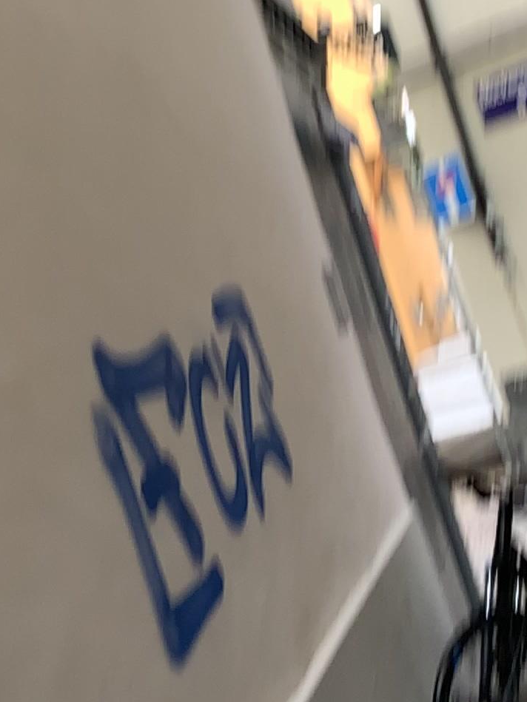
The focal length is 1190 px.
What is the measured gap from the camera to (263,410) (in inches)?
134

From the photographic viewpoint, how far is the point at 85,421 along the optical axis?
2069 mm

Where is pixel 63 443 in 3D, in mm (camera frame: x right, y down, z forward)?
(-328, 152, 1945)

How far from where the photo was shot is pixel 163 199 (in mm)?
3017

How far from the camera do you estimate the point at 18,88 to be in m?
2.22

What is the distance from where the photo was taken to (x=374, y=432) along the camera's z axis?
4.88 metres

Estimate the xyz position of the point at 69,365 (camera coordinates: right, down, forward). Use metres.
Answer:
(-0.34, 0.03, 2.07)

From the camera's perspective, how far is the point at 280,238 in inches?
167

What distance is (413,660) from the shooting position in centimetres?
417

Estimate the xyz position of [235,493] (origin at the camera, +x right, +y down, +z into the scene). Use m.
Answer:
(-0.07, 0.34, 2.85)

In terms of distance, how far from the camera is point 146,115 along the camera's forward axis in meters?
3.09

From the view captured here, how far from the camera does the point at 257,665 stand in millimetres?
2599
